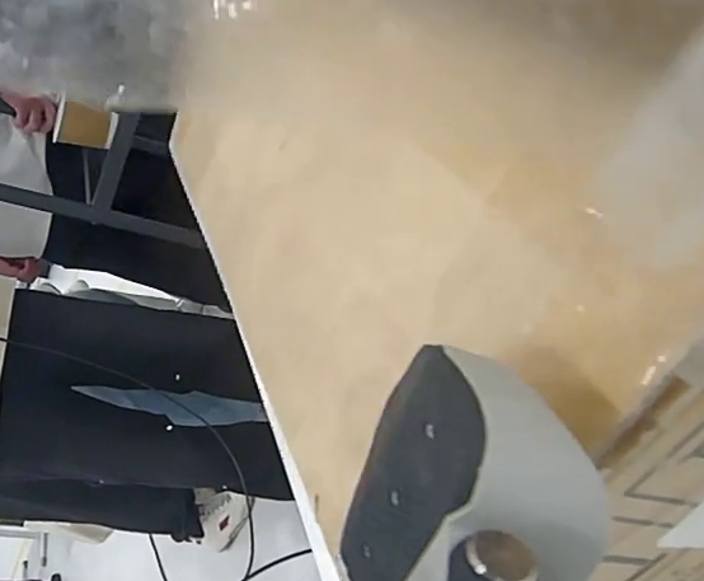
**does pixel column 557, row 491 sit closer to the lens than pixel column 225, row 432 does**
Yep.

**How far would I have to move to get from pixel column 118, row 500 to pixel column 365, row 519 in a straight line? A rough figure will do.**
121 cm.

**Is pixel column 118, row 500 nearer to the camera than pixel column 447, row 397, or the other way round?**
Pixel column 447, row 397.

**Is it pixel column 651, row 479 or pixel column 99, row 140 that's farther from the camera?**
Pixel column 99, row 140.

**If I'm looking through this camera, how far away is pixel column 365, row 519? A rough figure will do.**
10 cm.

